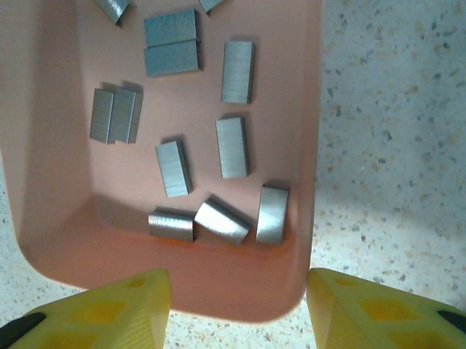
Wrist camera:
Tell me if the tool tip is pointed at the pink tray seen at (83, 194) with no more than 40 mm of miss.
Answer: no
